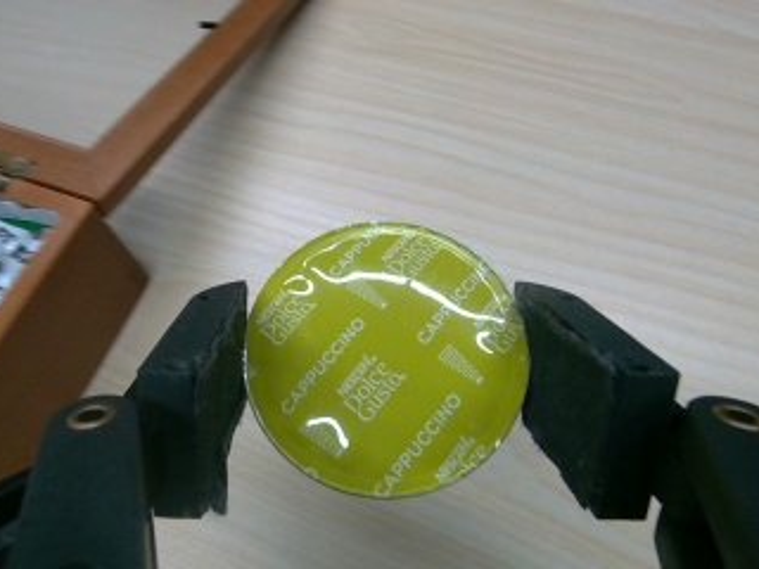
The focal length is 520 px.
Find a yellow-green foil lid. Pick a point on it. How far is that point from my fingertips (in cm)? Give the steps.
Where the fingertips would meet: at (374, 314), depth ≈ 11.2 cm
Yellow-green foil lid: at (387, 361), depth ≈ 8.0 cm
Ahead = object depth − fingertip depth = 8.0 − 11.2 = -3.2 cm
Right of the fingertips ≈ 0.0 cm
Down from the fingertips ≈ 0.6 cm
Straight-line distance = √(ahead² + right² + down²) = √((-3.2)² + 0.0² + 0.6²) = 3.3 cm
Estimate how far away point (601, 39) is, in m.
0.252
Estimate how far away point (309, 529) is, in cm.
16.1
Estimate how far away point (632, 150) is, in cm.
22.0
